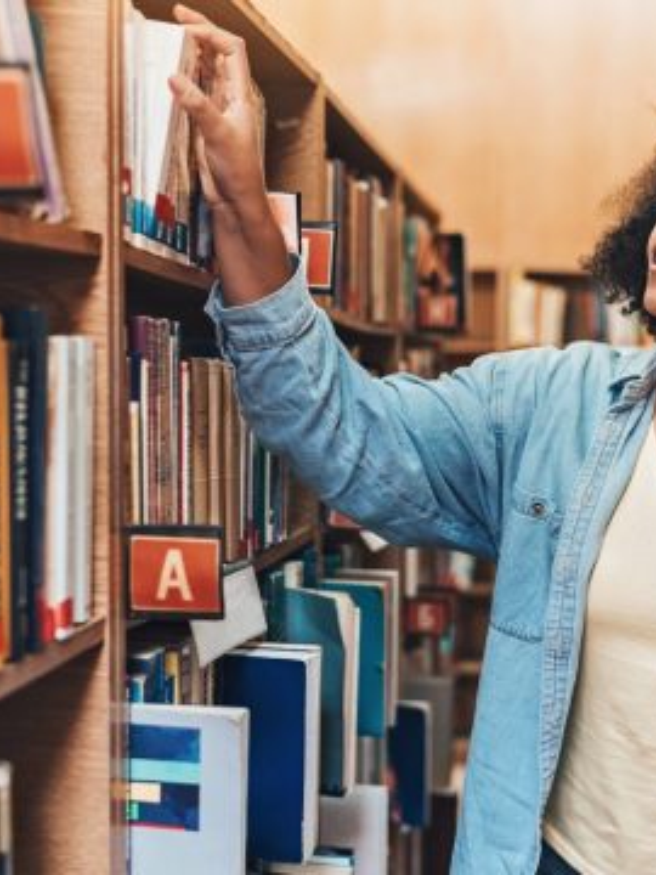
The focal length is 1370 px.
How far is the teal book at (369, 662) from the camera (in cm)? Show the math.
Opposite edges: (344, 579), (384, 736)
Real size ≈ 25.1 cm
Size in pixels = √((384 − 344)² + (736 − 579)²) = 162 px
Depth = focal length × real size ÷ size in pixels = 1370 × 25.1 ÷ 162 = 212.3 cm
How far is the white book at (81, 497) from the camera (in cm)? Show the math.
Opposite edges: (83, 335), (83, 623)
Real size ≈ 24.6 cm
Size in pixels = 623 − 335 = 288 px
Depth = focal length × real size ÷ size in pixels = 1370 × 24.6 ÷ 288 = 117.0 cm
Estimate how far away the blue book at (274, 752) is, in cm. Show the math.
Opposite edges: (266, 643), (266, 862)
Real size ≈ 25.2 cm
Size in pixels = 862 − 643 = 219 px
Depth = focal length × real size ÷ size in pixels = 1370 × 25.2 ÷ 219 = 157.6 cm
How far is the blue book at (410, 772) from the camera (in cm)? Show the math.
Opposite edges: (410, 700), (409, 827)
Real size ≈ 26.6 cm
Size in pixels = √((410 − 409)² + (827 − 700)²) = 127 px
Depth = focal length × real size ÷ size in pixels = 1370 × 26.6 ÷ 127 = 286.9 cm
